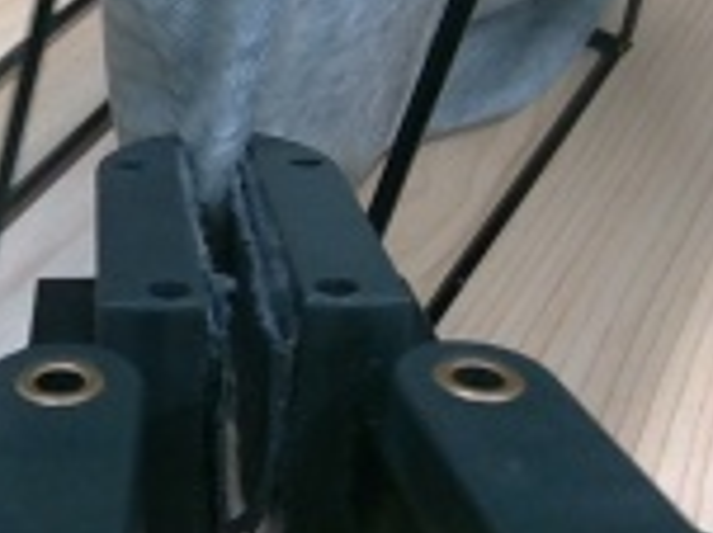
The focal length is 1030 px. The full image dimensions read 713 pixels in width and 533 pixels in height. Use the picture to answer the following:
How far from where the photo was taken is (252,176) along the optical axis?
11.0cm

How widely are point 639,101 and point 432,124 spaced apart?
2.31 inches

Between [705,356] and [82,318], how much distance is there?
0.568ft

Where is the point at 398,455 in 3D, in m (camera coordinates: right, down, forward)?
(0.003, 0.014, 0.077)

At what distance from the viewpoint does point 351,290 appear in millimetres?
88

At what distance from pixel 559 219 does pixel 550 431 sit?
186 mm

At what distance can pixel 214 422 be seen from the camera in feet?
0.29

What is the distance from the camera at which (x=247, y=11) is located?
0.380 ft

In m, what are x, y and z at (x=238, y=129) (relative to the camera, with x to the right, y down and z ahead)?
(-0.014, -0.016, 0.122)

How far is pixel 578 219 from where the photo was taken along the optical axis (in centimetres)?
25.5

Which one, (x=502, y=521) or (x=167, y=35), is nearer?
(x=502, y=521)

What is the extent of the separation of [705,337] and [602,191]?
0.04 m

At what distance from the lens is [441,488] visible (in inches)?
2.74

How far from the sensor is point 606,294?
24.3cm

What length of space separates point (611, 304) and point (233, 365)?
160mm

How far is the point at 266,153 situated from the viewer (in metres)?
0.12

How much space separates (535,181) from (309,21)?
14.2 cm

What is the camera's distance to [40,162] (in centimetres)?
23.8

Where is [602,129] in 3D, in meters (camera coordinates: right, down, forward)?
(0.059, -0.035, 0.276)
